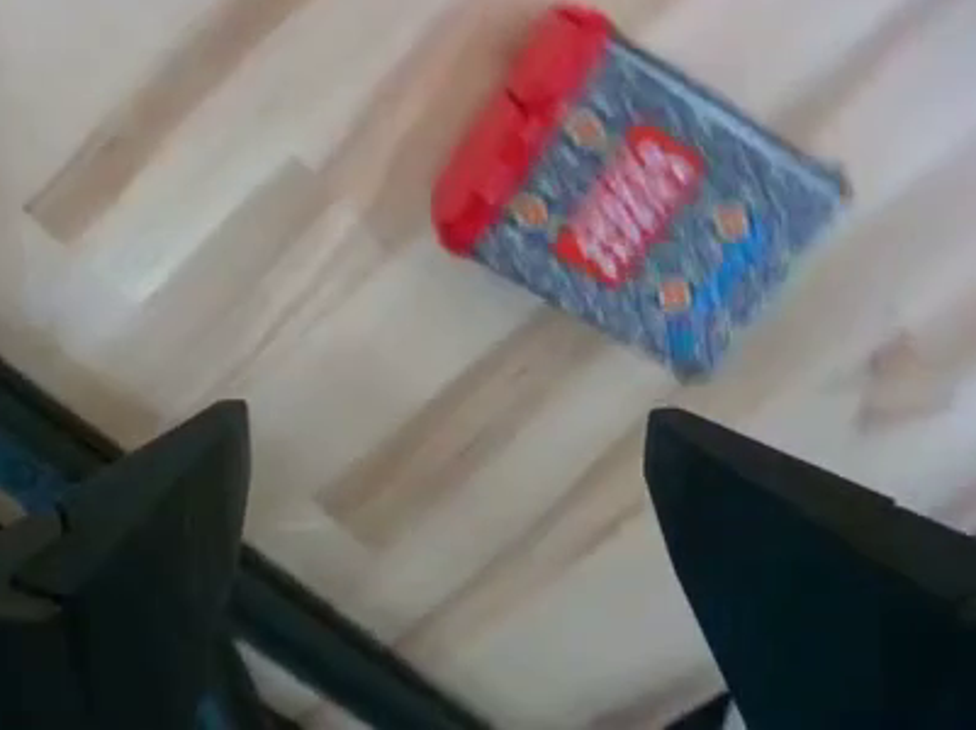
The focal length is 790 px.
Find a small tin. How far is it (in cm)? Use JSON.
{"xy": [624, 195], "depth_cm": 18.9}
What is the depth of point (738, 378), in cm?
26.1
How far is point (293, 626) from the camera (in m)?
0.275
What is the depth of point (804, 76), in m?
0.222
